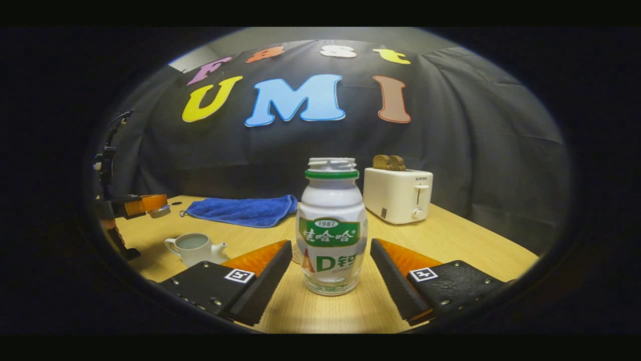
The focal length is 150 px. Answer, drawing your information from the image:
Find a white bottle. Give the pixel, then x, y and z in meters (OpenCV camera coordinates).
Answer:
(330, 230), at (0.008, 0.034, 0.115)

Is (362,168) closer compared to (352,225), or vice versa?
(352,225)

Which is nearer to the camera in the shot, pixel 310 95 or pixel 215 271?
pixel 215 271

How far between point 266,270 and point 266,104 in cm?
58.4

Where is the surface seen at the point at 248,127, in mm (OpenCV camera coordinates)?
(-272, -277, 469)

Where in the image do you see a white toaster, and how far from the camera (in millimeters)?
(398, 194), 330 millimeters

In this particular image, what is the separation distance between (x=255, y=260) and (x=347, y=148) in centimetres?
48.3

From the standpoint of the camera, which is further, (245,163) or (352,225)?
(245,163)

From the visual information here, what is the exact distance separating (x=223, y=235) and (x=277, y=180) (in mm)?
309

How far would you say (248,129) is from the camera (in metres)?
0.472

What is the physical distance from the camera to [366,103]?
438mm

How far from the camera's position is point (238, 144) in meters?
0.489

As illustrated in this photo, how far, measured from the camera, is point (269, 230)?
32.3 cm

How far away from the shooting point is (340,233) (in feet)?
0.376

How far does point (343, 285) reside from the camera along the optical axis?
13.9 cm

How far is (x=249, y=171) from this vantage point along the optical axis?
0.522 meters

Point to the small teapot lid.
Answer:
[160, 212]

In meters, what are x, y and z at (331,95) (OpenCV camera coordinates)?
(0.039, -0.398, 0.431)

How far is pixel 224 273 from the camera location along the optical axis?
6.4cm

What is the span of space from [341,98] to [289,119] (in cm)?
21.0
